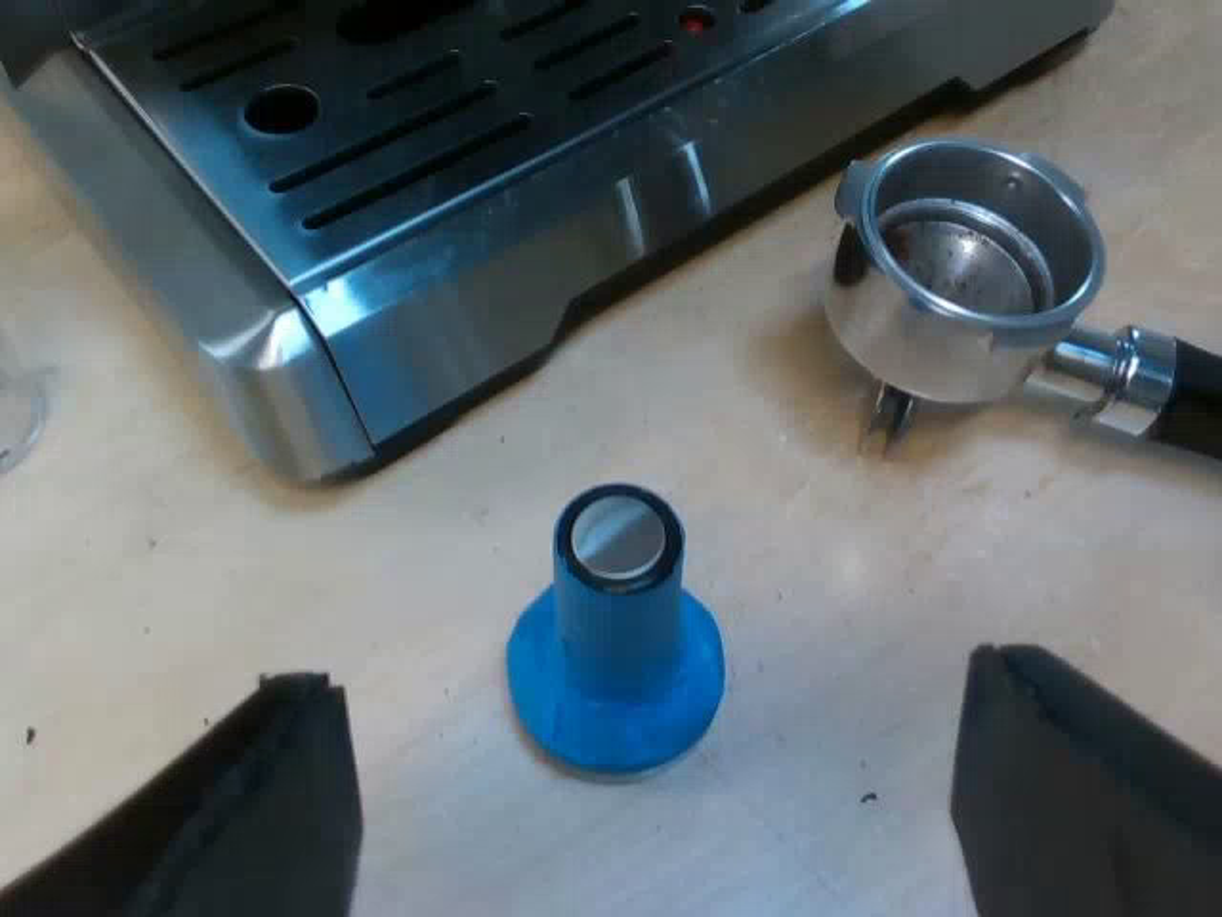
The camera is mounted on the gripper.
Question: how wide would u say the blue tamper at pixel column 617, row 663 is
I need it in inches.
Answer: About 1.8 inches.

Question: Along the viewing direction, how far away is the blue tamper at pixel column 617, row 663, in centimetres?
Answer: It's 23.4 centimetres away.

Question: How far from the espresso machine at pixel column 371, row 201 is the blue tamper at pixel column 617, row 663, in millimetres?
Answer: Roughly 133 millimetres.

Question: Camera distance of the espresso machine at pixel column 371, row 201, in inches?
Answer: That's 11.2 inches.

